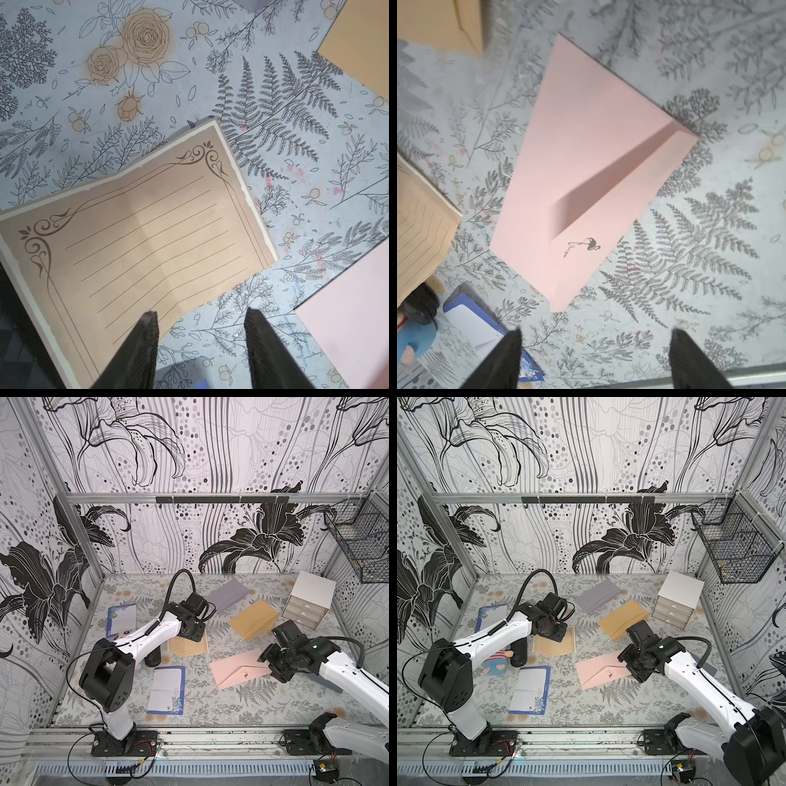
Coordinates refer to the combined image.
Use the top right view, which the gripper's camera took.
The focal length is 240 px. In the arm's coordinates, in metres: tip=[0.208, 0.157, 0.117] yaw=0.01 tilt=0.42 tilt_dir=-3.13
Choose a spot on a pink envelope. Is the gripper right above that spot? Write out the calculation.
Pink envelope: at (589, 169)
Going straight down, the gripper lands at: (655, 216)
Offset right in the picture: about -0.053 m
Offset up in the picture: about 0.029 m
Picture right, in the arm's axes = (cos(yaw), sin(yaw)) = (cos(0.01), sin(0.01)) = (1.000, 0.010)
Picture up, in the arm's axes = (-sin(yaw), cos(yaw)) = (-0.010, 1.000)
Move = offset right * picture right + offset up * picture up = -0.053 * (1.000, 0.010) + 0.029 * (-0.010, 1.000) = (-0.053, 0.028) m
Target = tip + move = (0.208, 0.157) + (-0.053, 0.028) = (0.155, 0.185) m
Length of the move = sqrt((-0.053)^2 + 0.028^2) = 0.060 m
Lined up (within 0.02 m)? 0.060 >= 0.02, so no
